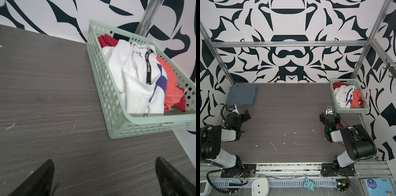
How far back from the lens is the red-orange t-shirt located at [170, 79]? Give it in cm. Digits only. 25.6
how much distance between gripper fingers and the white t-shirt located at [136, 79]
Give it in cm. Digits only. 14.0
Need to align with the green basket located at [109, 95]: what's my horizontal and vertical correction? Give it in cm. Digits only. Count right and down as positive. (0.5, -0.2)
